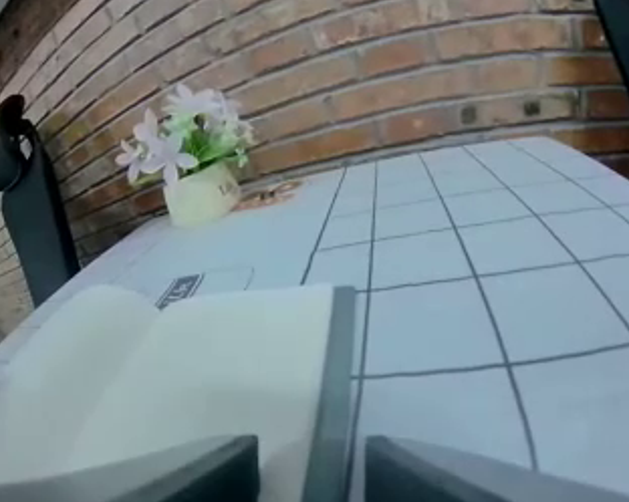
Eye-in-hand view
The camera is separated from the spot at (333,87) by 0.499 meters.
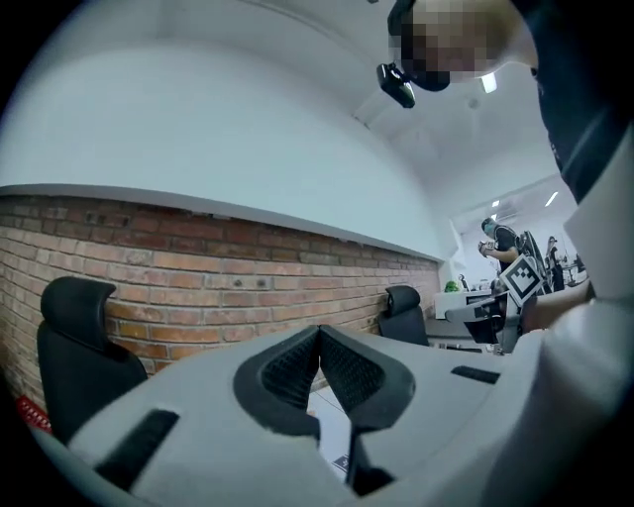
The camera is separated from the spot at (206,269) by 0.439 meters.
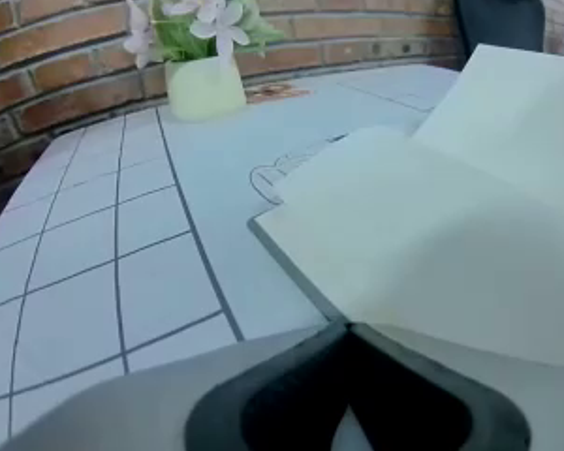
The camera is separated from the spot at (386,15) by 0.543 meters.
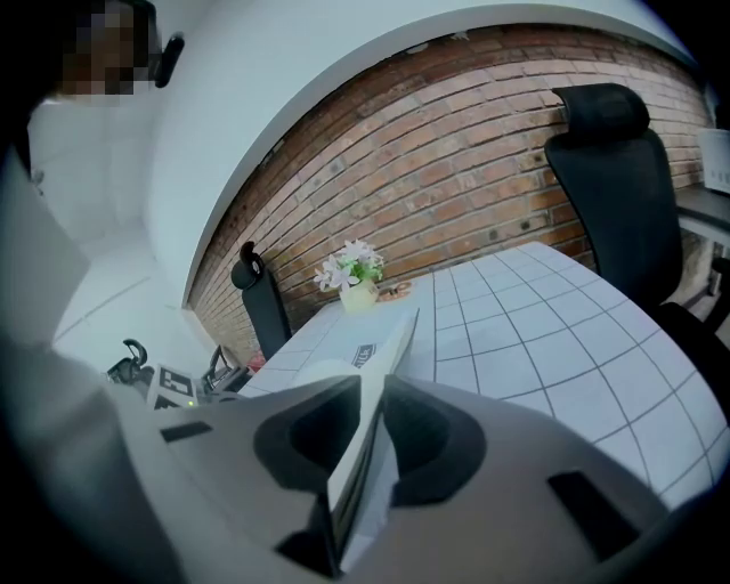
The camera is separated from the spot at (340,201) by 0.570 meters.
